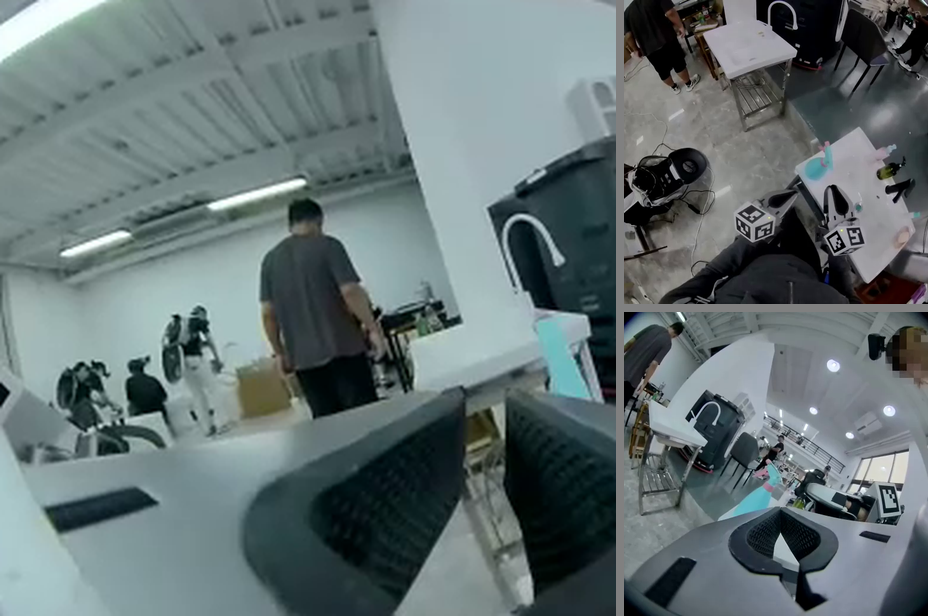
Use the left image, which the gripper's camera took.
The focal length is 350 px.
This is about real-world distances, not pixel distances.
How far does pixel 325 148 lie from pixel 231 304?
7.478 ft

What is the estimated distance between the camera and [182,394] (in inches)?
207.21

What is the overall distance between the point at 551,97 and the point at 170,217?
444.9 cm

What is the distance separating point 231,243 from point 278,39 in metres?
3.01

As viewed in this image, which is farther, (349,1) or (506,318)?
(349,1)

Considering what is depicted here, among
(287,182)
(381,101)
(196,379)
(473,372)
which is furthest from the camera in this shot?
(196,379)

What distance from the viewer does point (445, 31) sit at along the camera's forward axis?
2.04 meters

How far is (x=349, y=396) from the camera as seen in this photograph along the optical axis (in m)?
1.85

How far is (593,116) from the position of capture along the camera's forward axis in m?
1.71

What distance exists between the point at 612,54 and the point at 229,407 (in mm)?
5737

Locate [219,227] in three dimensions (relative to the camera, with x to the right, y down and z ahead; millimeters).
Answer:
(-1127, -964, 4723)

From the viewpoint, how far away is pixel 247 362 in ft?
16.32

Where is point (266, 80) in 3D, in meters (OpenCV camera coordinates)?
(-0.459, -1.734, 2.653)

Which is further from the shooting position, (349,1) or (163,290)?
(163,290)

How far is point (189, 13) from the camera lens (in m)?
1.84

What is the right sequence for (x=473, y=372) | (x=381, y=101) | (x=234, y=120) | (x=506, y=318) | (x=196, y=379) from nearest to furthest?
(x=473, y=372), (x=506, y=318), (x=381, y=101), (x=234, y=120), (x=196, y=379)

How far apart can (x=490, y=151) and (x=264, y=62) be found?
161.3cm

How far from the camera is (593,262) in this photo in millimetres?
1009

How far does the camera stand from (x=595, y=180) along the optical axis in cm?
91.8

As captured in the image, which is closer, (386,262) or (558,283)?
(558,283)

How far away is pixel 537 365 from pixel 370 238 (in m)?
3.64

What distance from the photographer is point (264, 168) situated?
12.741 ft

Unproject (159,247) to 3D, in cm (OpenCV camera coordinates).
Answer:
(-193.7, -68.8, 489.3)
